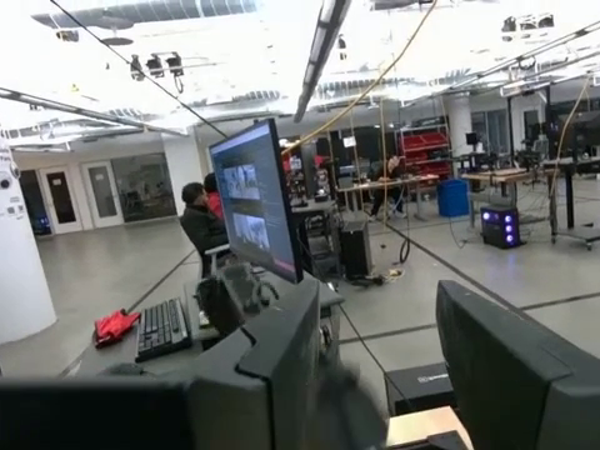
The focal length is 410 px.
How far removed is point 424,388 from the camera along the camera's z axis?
194.0 centimetres

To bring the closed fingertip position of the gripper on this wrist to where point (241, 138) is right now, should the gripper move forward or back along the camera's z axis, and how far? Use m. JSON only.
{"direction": "forward", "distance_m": 1.097}

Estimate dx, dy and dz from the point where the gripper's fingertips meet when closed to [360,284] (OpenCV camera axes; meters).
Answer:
(0.626, 0.604, 4.114)

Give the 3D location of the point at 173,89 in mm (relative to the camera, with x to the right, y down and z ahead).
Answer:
(-1618, -1754, 5415)

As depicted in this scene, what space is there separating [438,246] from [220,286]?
492.9cm

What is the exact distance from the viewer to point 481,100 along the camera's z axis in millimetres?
5585

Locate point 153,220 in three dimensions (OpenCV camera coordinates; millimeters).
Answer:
(-2197, -66, 6382)

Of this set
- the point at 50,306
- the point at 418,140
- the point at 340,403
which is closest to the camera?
the point at 340,403

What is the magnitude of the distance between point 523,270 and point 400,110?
114.42 inches

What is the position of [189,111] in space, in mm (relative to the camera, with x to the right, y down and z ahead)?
(-1502, -1560, 5758)

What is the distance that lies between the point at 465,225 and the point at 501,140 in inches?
52.79

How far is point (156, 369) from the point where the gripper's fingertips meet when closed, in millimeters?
1174

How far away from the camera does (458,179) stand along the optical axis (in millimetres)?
5850

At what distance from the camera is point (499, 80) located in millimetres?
5469

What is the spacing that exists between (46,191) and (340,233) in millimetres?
4331

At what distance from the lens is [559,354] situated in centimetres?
6.1

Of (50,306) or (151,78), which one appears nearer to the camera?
(50,306)

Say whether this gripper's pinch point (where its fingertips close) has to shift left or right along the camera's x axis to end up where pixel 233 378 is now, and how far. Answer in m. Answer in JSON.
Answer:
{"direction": "left", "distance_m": 0.031}

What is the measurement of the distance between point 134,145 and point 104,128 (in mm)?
427

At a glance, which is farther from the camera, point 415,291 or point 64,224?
point 64,224

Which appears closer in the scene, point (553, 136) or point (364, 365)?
point (364, 365)

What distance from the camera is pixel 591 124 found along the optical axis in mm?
3724

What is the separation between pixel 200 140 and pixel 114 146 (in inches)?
46.76

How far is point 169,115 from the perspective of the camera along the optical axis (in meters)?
5.91

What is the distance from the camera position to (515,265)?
4.04 metres

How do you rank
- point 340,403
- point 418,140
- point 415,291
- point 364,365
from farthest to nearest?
point 418,140
point 415,291
point 364,365
point 340,403

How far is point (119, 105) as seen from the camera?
219.66 inches
